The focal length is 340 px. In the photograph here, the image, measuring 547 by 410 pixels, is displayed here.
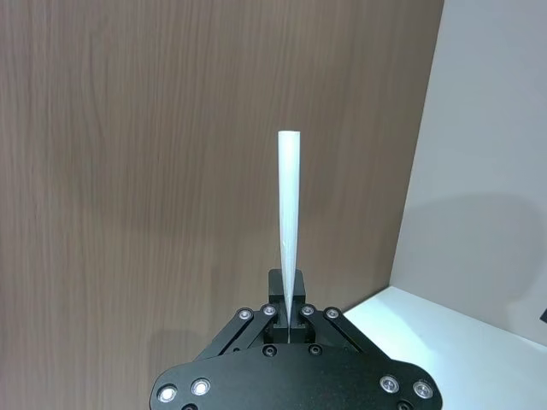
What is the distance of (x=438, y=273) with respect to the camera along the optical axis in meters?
0.647

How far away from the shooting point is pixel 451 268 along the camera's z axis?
63.0 centimetres

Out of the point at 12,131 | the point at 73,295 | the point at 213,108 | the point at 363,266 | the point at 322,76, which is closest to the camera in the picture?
the point at 12,131

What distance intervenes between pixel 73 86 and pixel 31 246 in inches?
4.29

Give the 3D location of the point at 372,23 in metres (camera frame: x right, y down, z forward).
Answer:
(0.129, -0.234, 0.444)

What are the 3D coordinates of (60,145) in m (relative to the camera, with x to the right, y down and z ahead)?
(-0.142, -0.036, 0.221)

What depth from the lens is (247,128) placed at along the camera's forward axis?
0.337m

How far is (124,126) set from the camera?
248 millimetres

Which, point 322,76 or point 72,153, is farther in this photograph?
point 322,76

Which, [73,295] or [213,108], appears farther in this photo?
[213,108]

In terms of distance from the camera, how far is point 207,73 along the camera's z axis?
0.286 meters

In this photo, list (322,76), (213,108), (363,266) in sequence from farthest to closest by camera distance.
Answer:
(363,266) > (322,76) > (213,108)

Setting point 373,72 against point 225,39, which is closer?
point 225,39

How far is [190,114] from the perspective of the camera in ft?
0.937

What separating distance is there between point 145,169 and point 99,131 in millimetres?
46

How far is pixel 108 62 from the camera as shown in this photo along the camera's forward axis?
22.8cm

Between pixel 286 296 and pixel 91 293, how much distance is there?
0.581 ft

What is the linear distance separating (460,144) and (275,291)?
0.563m

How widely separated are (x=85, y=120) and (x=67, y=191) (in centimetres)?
5.1

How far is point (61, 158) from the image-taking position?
22.3cm

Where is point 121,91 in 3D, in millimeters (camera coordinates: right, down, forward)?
(-110, -78, 240)

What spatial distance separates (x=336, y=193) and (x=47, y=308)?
1.173ft

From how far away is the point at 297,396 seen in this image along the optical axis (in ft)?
0.356
